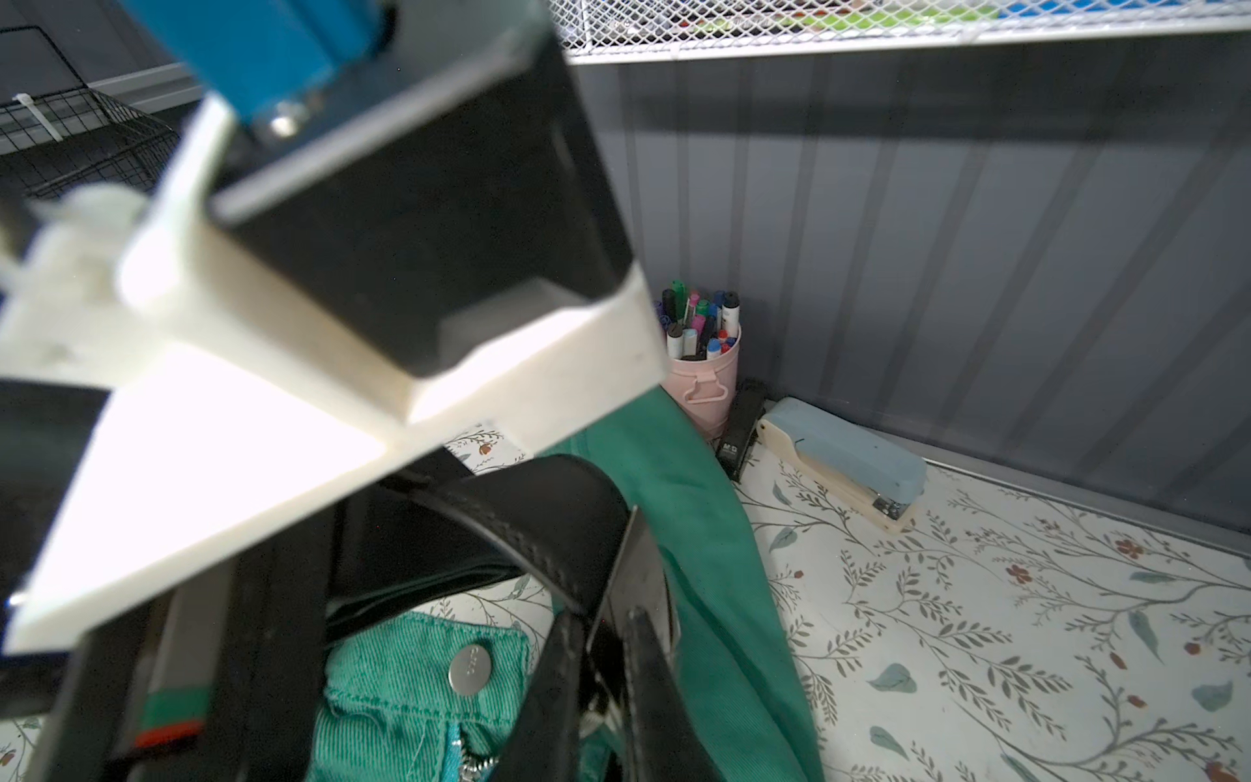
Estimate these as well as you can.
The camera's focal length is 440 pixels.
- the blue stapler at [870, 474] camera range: 38 centimeters
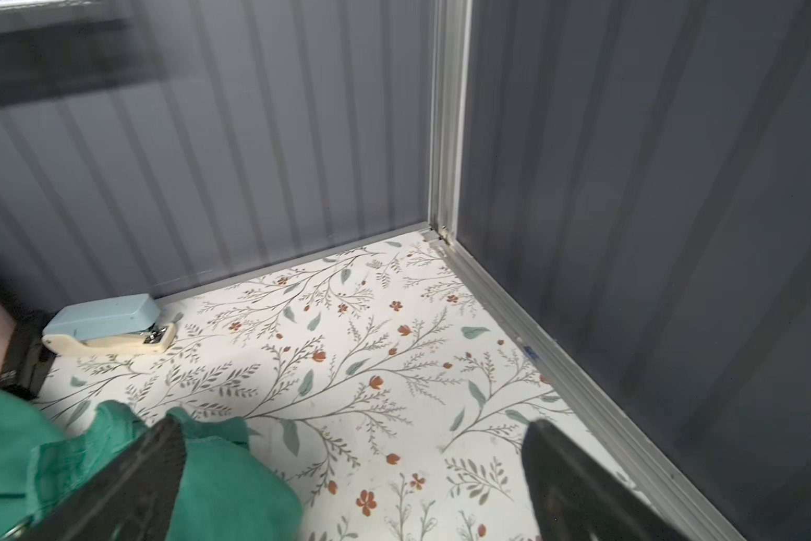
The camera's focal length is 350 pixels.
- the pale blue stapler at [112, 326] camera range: 42 centimeters
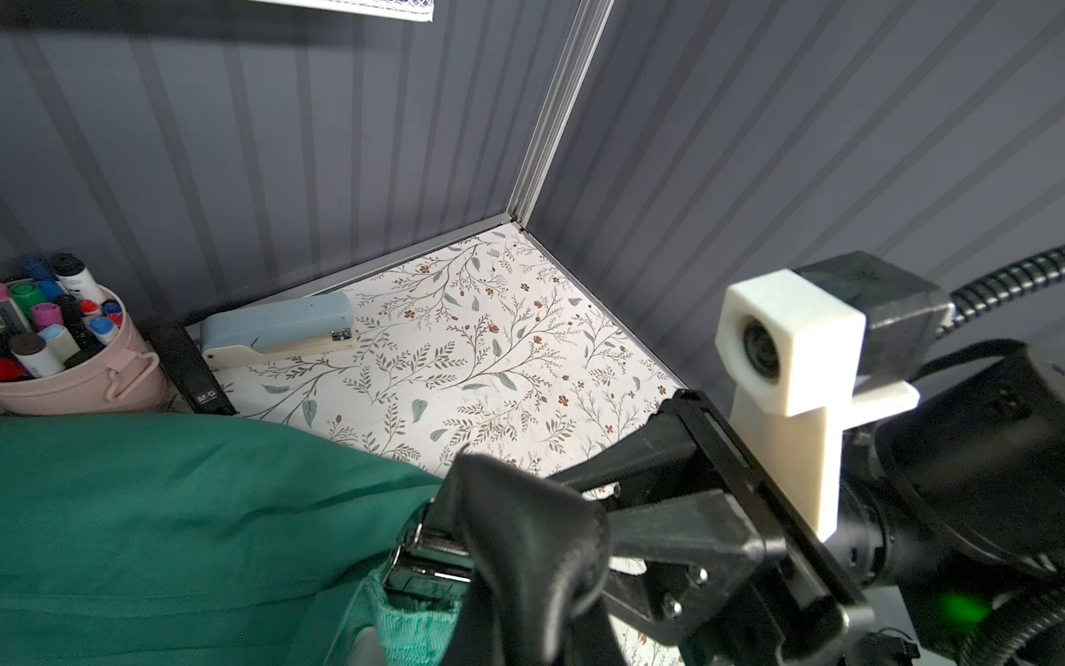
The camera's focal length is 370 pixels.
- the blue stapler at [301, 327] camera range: 42 centimeters
